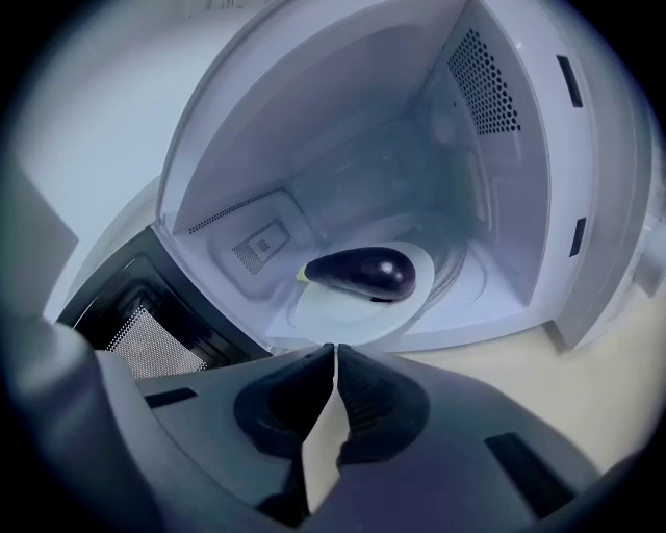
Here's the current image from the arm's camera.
Depth of the white plate at column 342, row 309 from the viewer?
A: 0.08 meters
B: 0.16 meters
B
whats closer to the camera the dark purple eggplant at column 362, row 272 or the surface at column 267, row 254
A: the dark purple eggplant at column 362, row 272
B: the surface at column 267, row 254
A
Can you tell how far the surface at column 373, row 209 is from the camera?
A: 0.30 meters
B: 1.33 meters
C: 0.63 meters
A
How much farther off is the surface at column 307, row 151 than the surface at column 402, row 327?
A: 0.04 meters
B: 0.02 meters
C: 0.09 meters
C
What depth does the camera see the surface at column 316, row 153 at?
A: 0.23 meters
B: 0.50 meters
A
